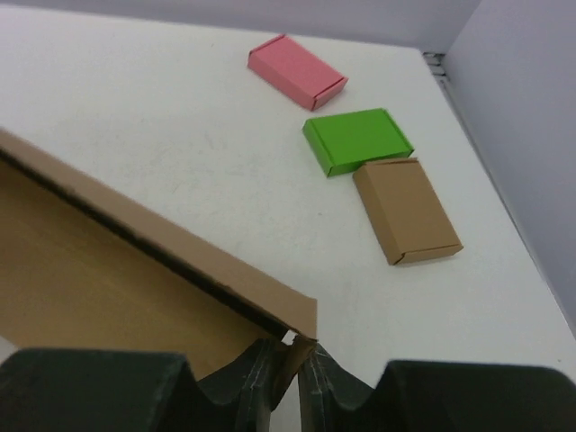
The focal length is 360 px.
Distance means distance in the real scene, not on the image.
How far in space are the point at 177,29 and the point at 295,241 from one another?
39.3 cm

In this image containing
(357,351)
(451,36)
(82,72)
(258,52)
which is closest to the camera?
(357,351)

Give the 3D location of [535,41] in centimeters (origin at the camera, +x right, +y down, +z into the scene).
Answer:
(36.1, -25.0, 50.6)

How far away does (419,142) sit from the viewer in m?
0.514

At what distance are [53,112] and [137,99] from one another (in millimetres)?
95

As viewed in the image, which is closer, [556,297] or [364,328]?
[364,328]

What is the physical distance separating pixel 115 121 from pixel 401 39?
52.7 cm

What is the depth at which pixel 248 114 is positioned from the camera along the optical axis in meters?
0.473

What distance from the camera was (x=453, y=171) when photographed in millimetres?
495

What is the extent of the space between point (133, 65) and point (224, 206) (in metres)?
0.256

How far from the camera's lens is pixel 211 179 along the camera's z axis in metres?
0.407

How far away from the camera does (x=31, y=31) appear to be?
47.5 cm

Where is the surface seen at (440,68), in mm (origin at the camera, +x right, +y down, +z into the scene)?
(292, -276, 664)

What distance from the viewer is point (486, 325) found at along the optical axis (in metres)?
0.380

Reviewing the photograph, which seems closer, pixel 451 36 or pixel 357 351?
pixel 357 351

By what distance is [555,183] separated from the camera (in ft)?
1.583

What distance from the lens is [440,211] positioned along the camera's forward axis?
41.6 centimetres

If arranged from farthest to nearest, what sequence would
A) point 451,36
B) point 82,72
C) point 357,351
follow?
1. point 451,36
2. point 82,72
3. point 357,351

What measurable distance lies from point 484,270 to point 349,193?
0.184 meters

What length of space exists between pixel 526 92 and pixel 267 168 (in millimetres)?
411

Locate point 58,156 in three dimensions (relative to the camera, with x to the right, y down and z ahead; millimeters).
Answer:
(-248, -64, 383)

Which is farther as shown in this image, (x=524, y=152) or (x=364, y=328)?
(x=524, y=152)

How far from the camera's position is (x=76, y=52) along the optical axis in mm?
470
